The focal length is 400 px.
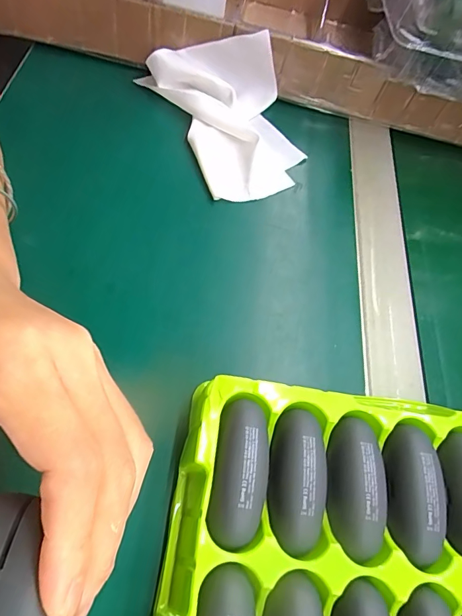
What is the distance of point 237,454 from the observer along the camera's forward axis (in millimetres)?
189

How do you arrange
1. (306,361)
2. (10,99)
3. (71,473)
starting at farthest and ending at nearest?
(10,99) > (306,361) > (71,473)

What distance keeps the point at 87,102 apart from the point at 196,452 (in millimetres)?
316

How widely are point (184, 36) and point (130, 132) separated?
95 mm

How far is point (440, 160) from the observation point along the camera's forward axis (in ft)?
1.313

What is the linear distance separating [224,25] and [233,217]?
16.3 centimetres

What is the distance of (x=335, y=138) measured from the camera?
37.3 cm

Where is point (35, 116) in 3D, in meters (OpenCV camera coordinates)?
(-0.163, -0.159, 0.336)

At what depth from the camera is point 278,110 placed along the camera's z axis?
0.371m

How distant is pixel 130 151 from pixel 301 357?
0.224 metres

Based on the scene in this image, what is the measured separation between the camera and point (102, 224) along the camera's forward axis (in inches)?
12.52

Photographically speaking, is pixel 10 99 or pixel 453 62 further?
pixel 10 99

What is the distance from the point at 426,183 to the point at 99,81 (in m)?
0.338

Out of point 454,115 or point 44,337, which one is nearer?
point 44,337

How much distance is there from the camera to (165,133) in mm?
343

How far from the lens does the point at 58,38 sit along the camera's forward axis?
0.360 m

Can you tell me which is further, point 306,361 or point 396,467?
point 306,361

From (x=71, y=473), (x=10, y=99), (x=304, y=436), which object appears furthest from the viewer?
(x=10, y=99)

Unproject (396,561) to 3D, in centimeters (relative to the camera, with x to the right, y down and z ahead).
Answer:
(7.7, 11.8, 18.8)

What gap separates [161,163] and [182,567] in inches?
11.07

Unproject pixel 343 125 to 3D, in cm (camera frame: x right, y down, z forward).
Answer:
(10.6, -17.2, 38.1)

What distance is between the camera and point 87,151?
0.339 metres

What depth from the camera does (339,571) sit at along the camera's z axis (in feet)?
0.596
